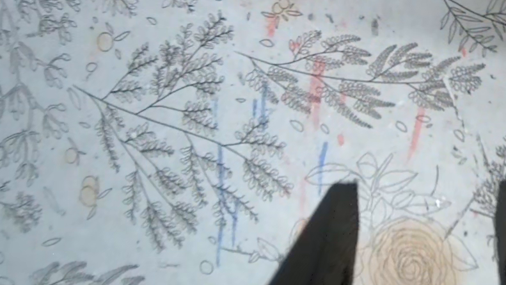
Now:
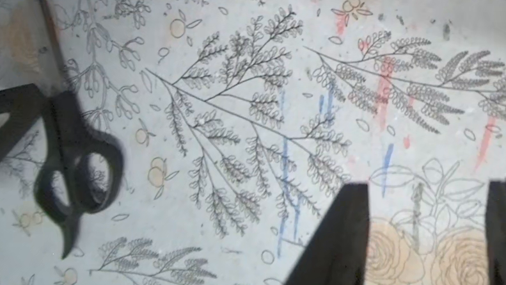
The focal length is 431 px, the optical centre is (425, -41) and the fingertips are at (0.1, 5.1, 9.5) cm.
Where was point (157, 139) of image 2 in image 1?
[87, 157]
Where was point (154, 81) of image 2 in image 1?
[83, 97]
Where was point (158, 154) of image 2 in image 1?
[90, 172]
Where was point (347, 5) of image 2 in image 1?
[276, 7]
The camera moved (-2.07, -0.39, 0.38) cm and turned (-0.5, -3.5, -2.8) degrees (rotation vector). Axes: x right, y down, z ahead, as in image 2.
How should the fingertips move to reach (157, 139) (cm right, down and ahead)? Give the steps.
Same point in image 1: (87, 157)
Lens distortion: small
Without the rotation = (87, 157) rotated by (0.5, 3.5, 2.8) degrees = (120, 128)
Shift in x = 120 - 157 = -37 px
Pixels from centre = 120 - 425 = -305 px
Depth = (focal length · move right - pixels from centre · move ahead) / shift = (431 · (-2.07) - (-305) · 0.38) / (-37) = (-892.17 - (-115.9)) / (-37) = -776.27 / (-37) = 21.0 cm
Right of the camera ≈ -13.1 cm
Down from the camera ≈ 8.2 cm
From the fingertips = (right, down, depth) - fingertips = (-13.1, 8.2, 21.0) - (0.1, 5.1, 9.5) = (-13.2, 3.1, 11.5) cm
Between the fingers? no
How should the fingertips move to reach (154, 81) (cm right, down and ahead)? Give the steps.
Same point in image 1: (83, 97)
Lens distortion: small
Without the rotation = (83, 97) rotated by (0.5, 3.5, 2.8) degrees = (119, 71)
Shift in x = 119 - 154 = -35 px
Pixels from centre = 119 - 425 = -306 px
Depth = (focal length · move right - pixels from centre · move ahead) / shift = (431 · (-2.07) - (-306) · 0.38) / (-35) = (-892.17 - (-116.28)) / (-35) = -775.89 / (-35) = 22.2 cm
Right of the camera ≈ -14.0 cm
Down from the camera ≈ 5.8 cm
From the fingertips = (right, down, depth) - fingertips = (-14.0, 5.8, 22.2) - (0.1, 5.1, 9.5) = (-14.1, 0.7, 12.7) cm
Between the fingers? no
